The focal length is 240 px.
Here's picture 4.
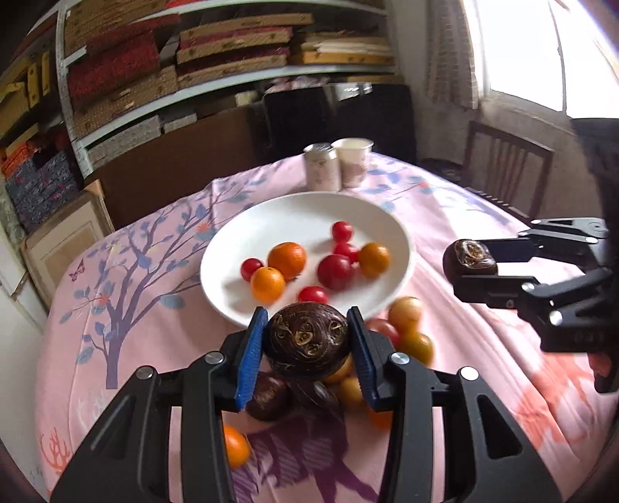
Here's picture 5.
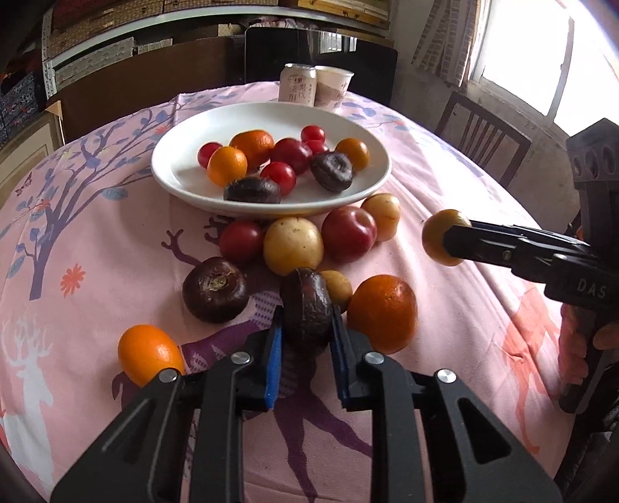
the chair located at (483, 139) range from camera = 24.1 inches
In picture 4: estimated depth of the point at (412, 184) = 16.2 inches
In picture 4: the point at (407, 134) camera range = 50.8 inches
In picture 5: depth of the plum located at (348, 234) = 6.1 inches
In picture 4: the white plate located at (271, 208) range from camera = 14.6 inches
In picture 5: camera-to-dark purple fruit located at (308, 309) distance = 4.2 inches
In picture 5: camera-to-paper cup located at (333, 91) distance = 13.8 inches
